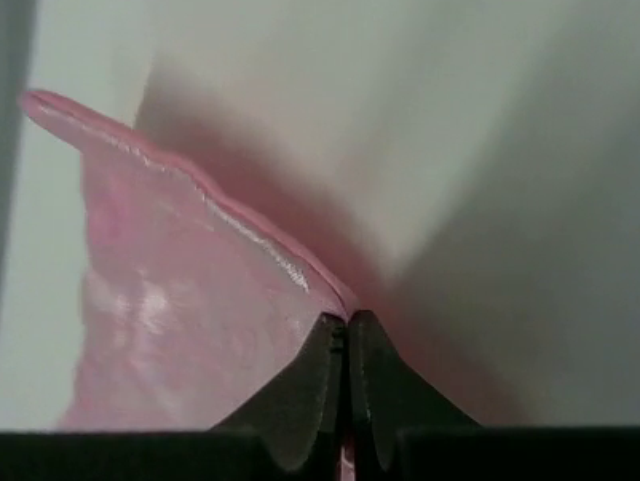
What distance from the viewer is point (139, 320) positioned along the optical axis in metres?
0.220

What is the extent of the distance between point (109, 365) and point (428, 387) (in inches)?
7.12

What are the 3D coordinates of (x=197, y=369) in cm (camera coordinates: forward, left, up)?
(20.5, 3.9, -4.1)

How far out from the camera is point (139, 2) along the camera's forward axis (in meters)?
0.180

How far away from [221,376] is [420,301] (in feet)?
0.259

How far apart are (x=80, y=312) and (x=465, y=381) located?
6.36 inches

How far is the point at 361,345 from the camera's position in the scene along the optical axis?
11.5 cm

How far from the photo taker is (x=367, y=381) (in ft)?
0.317

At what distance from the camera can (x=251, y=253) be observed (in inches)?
6.64

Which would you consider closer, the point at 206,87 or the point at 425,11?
the point at 425,11

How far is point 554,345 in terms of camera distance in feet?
0.419

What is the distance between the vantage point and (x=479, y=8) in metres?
0.117

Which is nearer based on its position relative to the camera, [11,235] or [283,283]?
[283,283]

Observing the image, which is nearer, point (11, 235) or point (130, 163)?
point (130, 163)

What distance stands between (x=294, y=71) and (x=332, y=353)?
0.072 m

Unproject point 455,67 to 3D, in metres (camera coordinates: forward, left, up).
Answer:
(0.124, -0.027, 0.035)

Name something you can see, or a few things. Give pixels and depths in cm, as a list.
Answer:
- pink fabric (181, 301): 19.9 cm

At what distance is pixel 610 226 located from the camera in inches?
4.45
